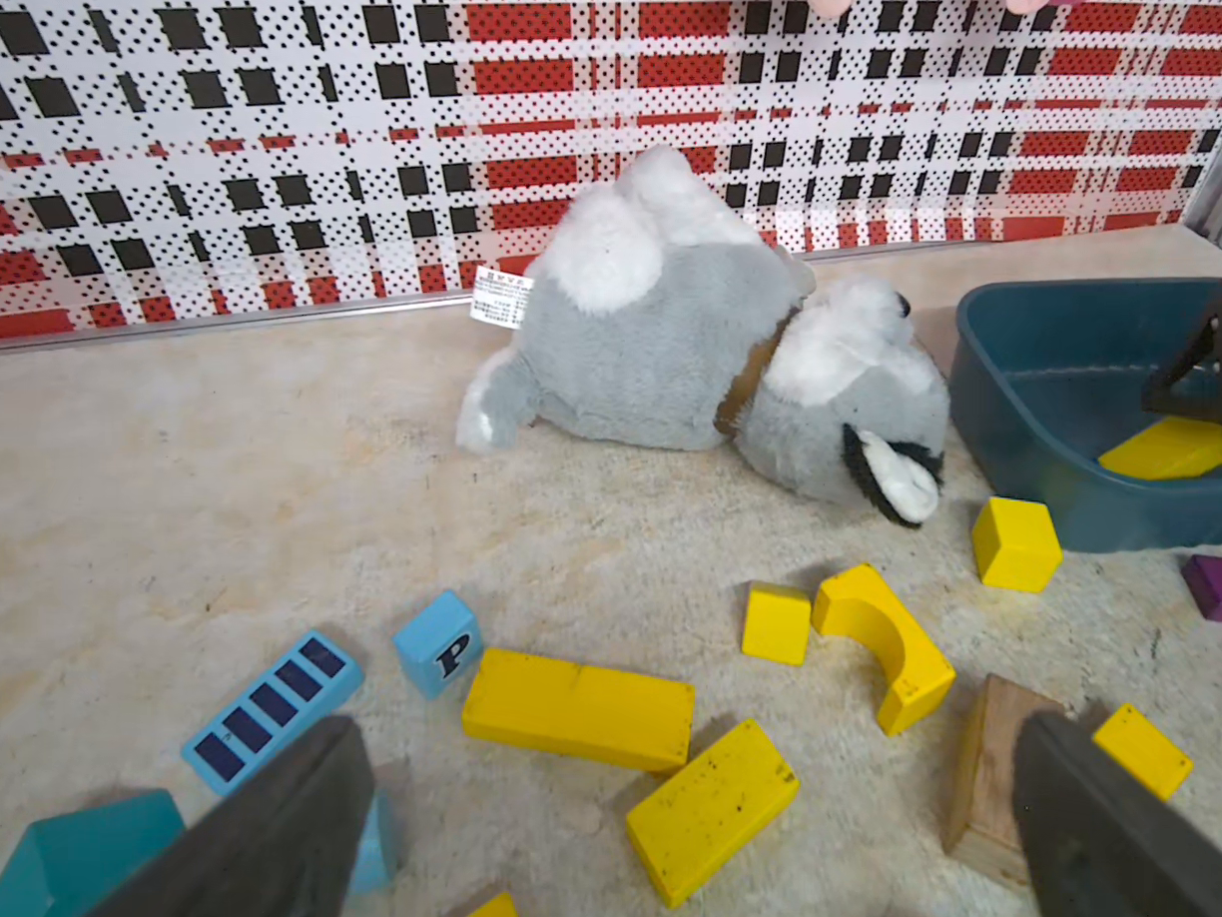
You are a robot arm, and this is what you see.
Question: Which is physically bigger? the short yellow brick at (x=712, y=810) or the yellow bar at (x=577, y=710)
Answer in JSON.
Answer: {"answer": "yellow bar"}

Question: The short yellow brick at (x=712, y=810) to the yellow bar at (x=577, y=710), how far, in centimetres? Answer in JSON.
Answer: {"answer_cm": 6.3}

